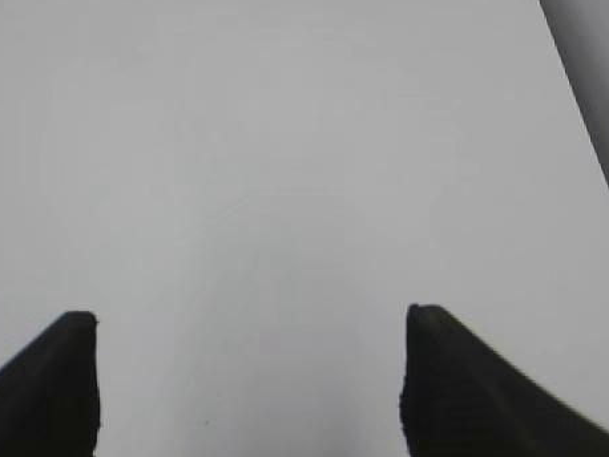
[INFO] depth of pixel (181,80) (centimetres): 47.8
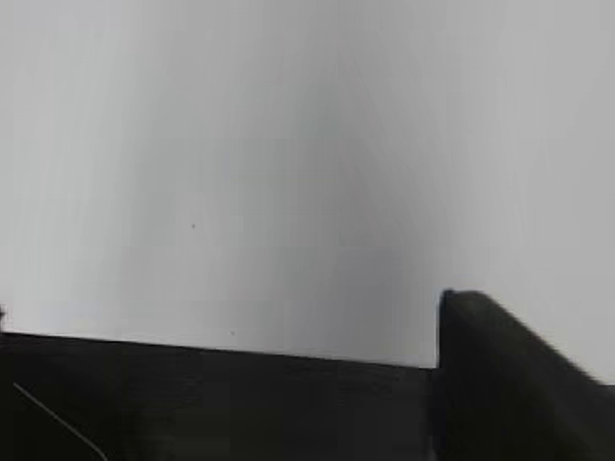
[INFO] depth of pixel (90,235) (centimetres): 29.5
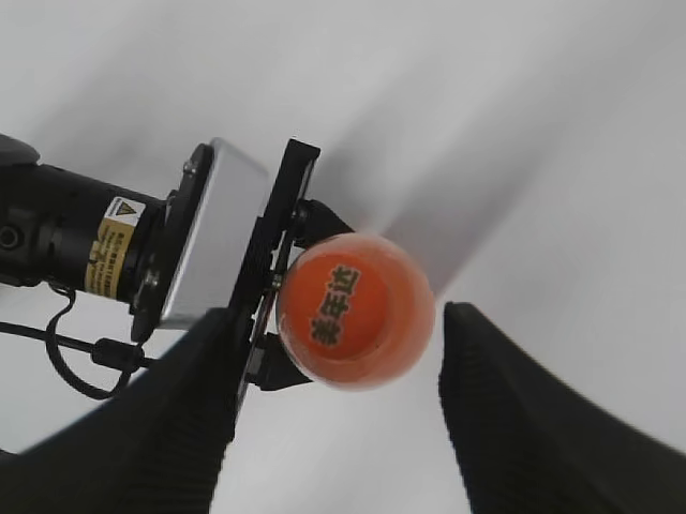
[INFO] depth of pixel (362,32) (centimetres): 40.2
